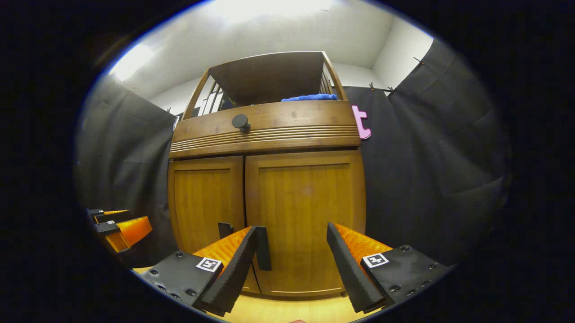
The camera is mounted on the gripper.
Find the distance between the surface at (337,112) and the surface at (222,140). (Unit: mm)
298 mm.
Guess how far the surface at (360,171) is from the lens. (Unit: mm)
290 mm.
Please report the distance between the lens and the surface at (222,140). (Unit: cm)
33 cm.
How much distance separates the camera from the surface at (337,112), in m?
0.33 m.
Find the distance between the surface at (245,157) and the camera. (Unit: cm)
33 cm.
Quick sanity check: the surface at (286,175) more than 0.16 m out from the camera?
Yes.
